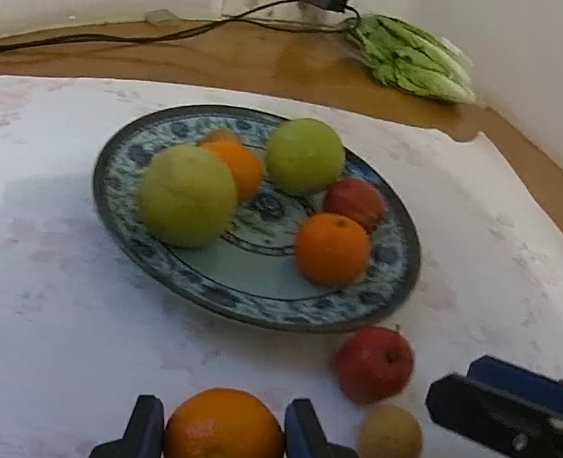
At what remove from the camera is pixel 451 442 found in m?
0.165

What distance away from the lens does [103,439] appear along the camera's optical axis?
0.120 meters

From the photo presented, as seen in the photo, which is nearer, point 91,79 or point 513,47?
point 91,79

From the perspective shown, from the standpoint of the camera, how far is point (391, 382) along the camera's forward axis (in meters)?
0.151

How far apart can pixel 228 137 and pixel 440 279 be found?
148 mm

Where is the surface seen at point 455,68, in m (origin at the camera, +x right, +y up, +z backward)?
(0.244, 0.228, -0.536)

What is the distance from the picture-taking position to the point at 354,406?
16.3 cm

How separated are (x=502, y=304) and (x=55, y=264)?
0.259 metres

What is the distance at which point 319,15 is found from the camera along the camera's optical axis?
2.035 ft

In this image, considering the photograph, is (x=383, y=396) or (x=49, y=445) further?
(x=383, y=396)

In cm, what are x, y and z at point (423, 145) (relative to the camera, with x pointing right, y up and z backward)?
(13.5, 8.1, -38.8)

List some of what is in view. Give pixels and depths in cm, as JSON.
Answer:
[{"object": "orange", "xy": [224, 454], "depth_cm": 9.7}, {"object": "blue-patterned plate", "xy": [259, 311], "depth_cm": 17.0}, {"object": "red apple", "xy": [374, 364], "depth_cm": 15.1}, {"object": "small brown fruit", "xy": [391, 440], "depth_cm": 13.4}]

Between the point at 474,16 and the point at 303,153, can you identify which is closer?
the point at 303,153

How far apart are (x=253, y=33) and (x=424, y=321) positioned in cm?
43.3

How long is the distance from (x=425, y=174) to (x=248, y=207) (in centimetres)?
18.4

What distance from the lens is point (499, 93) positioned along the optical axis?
0.668m

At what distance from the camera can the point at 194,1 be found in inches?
19.34

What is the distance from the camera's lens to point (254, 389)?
15.5 centimetres
